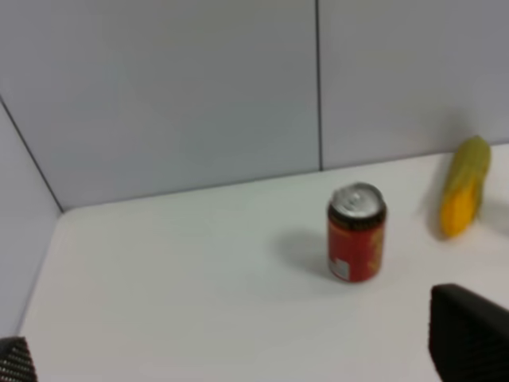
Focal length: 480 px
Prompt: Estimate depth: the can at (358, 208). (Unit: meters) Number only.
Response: 0.495

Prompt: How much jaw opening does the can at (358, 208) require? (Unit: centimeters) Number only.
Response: 5.8

